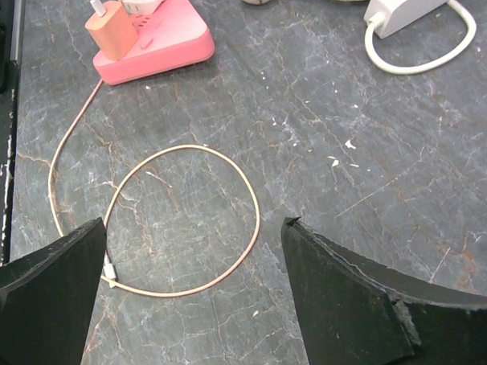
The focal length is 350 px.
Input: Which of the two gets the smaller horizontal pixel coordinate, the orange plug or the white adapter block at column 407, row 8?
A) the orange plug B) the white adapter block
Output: A
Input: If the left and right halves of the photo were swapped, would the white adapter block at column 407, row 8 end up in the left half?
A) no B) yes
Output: B
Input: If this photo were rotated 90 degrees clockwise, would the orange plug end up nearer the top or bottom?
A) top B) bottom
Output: A
